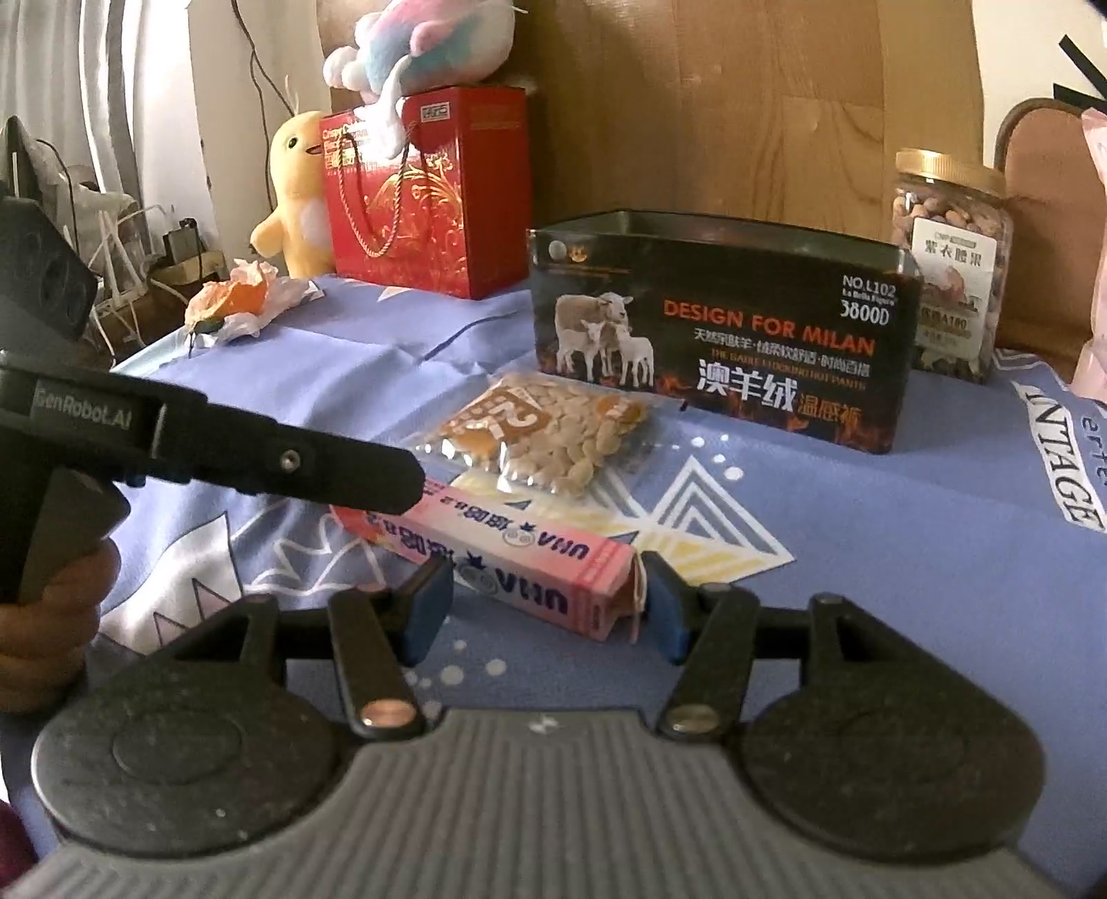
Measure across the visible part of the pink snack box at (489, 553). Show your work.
Actual size ≈ 2.9 cm
Edge pixels: (477, 591), (506, 506)
Size in pixels = √((506 − 477)² + (591 − 506)²) = 90 px
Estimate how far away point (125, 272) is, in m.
0.583
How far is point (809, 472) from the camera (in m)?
0.190
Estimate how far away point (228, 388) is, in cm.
32.8
